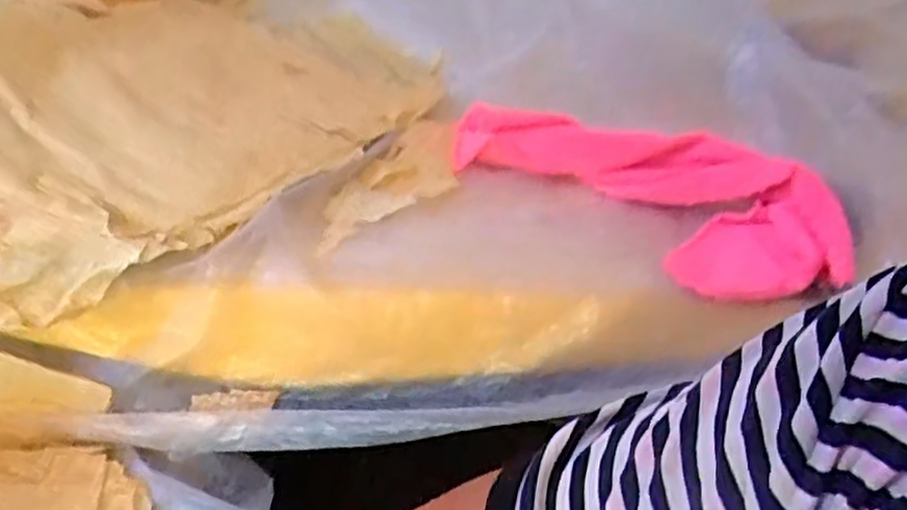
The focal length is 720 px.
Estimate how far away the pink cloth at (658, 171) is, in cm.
57.0
